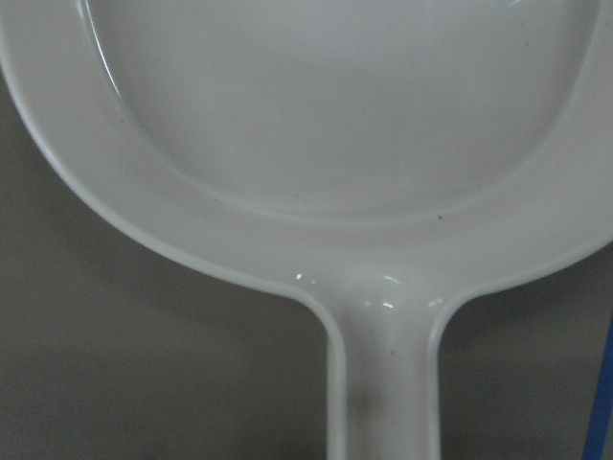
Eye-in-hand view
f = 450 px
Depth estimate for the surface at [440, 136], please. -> 0.188 m.
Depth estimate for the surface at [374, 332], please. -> 0.135 m.
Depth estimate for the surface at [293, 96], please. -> 0.180 m.
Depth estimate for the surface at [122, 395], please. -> 0.194 m.
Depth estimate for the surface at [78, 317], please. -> 0.187 m.
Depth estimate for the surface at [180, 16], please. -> 0.171 m.
